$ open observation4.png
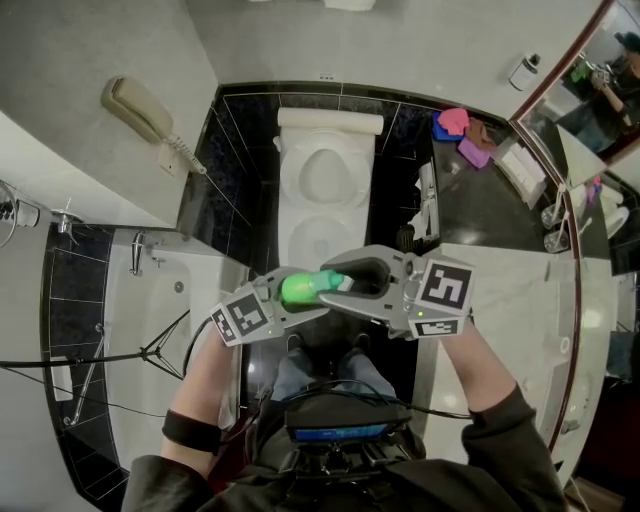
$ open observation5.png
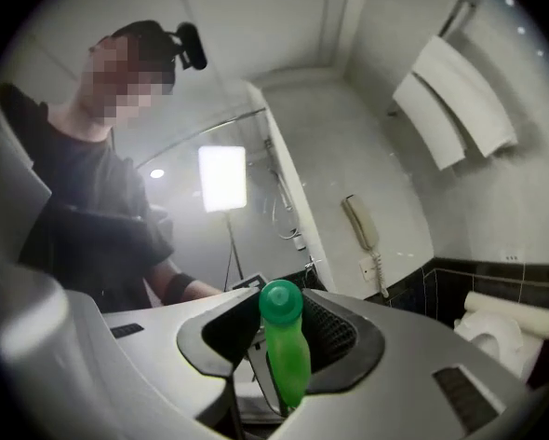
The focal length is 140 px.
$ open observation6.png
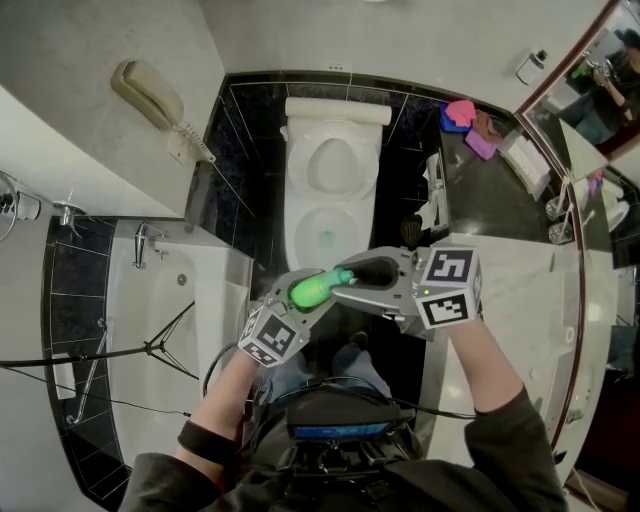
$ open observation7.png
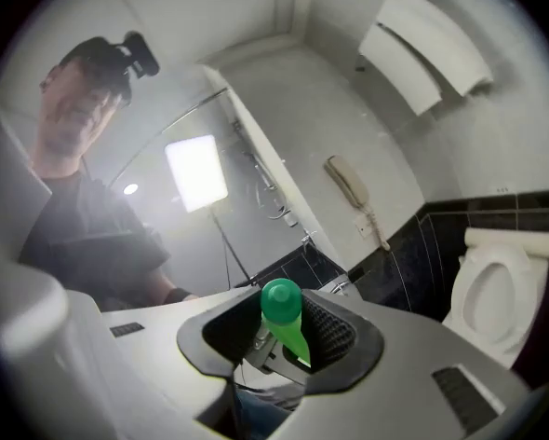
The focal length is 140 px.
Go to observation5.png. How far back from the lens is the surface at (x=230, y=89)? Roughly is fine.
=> about 65 centimetres
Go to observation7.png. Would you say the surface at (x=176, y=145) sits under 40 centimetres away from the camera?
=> no
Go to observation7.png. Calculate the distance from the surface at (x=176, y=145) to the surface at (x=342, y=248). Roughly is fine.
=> about 98 centimetres
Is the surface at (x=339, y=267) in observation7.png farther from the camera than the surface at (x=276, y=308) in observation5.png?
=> yes
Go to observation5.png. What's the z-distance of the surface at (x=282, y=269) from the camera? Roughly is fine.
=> about 122 centimetres
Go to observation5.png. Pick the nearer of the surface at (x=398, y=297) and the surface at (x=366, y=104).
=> the surface at (x=398, y=297)
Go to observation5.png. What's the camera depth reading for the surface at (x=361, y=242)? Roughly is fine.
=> about 49 centimetres
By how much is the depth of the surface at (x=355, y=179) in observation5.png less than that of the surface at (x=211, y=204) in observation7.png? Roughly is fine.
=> 33 centimetres
